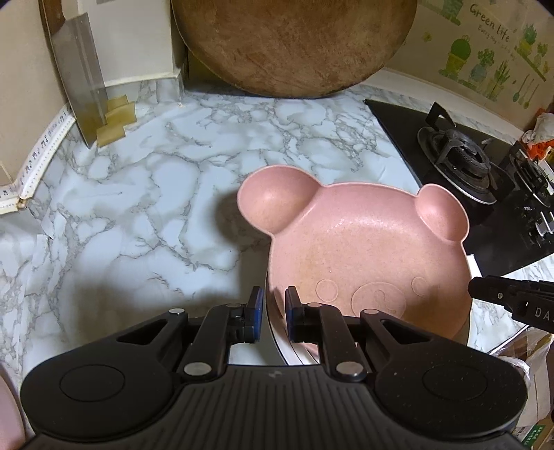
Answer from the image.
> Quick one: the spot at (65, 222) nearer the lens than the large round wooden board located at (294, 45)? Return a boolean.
True
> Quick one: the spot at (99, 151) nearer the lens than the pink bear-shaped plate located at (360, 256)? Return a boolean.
False
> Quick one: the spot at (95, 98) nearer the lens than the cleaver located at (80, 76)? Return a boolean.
False
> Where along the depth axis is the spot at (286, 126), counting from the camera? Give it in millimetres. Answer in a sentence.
The spot at (286, 126) lies at roughly 367 mm from the camera.
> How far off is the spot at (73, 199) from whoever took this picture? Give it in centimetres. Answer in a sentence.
The range from the camera to the spot at (73, 199) is 24.4 cm.
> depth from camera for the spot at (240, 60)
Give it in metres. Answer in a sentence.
The distance from the camera to the spot at (240, 60) is 0.334 m.
